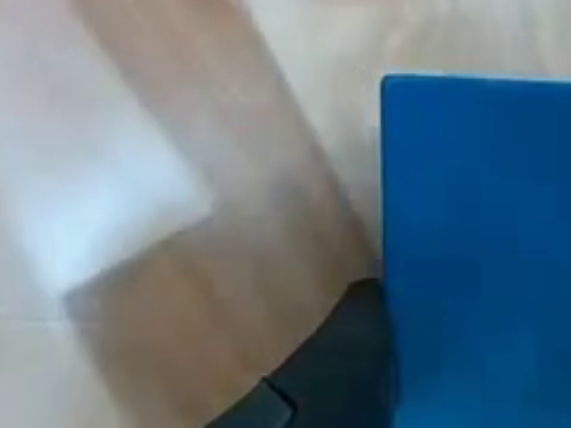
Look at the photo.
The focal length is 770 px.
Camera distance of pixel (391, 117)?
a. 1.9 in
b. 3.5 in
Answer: b. 3.5 in
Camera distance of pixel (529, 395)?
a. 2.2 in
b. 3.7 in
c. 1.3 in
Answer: b. 3.7 in
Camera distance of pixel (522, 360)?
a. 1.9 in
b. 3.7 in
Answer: b. 3.7 in
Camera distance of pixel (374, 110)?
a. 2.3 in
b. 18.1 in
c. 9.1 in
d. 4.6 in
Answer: d. 4.6 in
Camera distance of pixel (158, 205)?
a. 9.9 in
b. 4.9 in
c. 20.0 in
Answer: b. 4.9 in
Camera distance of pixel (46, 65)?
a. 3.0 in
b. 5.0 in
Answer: b. 5.0 in
